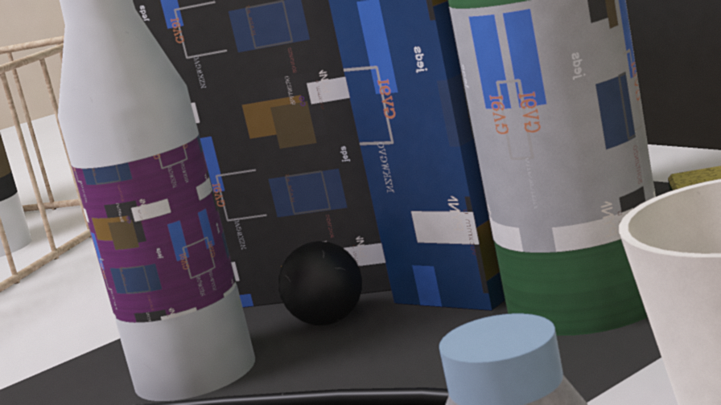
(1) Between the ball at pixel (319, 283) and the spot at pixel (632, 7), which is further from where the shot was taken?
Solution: spot at pixel (632, 7)
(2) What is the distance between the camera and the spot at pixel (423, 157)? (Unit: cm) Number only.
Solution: 57.5
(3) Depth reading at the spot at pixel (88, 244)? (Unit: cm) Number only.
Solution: 87.8
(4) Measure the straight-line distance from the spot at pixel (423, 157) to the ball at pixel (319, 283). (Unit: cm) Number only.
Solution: 8.1
